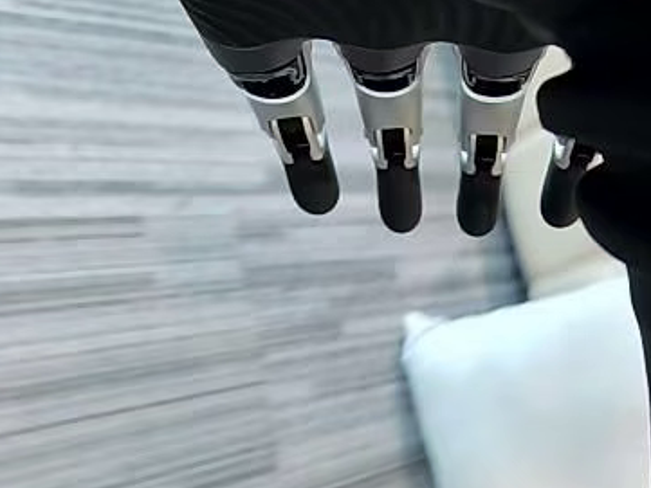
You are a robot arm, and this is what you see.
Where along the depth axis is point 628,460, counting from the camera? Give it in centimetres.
45.1 centimetres.
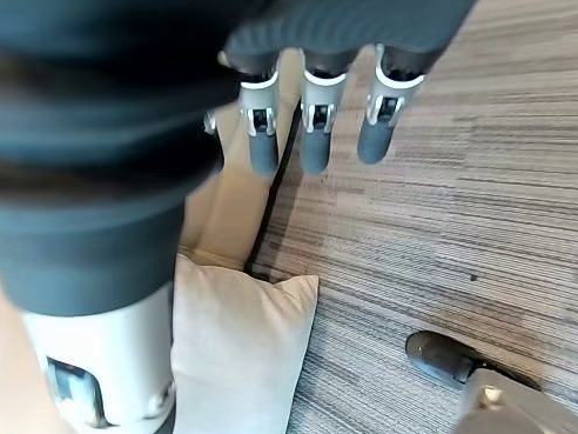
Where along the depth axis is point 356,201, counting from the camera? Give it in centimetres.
75.4 centimetres.
